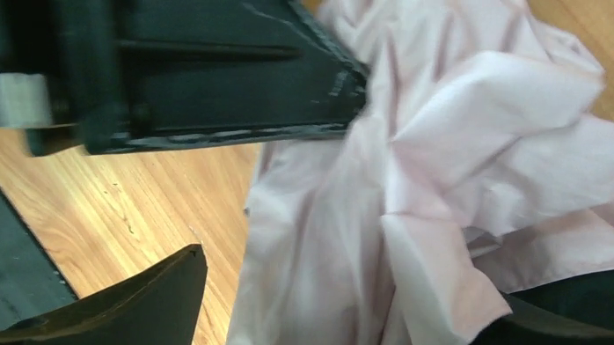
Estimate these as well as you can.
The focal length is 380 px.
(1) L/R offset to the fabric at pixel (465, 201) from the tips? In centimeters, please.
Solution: Maybe 5.5 centimeters to the right.
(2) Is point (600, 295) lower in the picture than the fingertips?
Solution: Yes.
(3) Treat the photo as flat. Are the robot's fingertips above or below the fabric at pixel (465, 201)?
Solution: The robot's fingertips appear below the fabric at pixel (465, 201) in the photo.
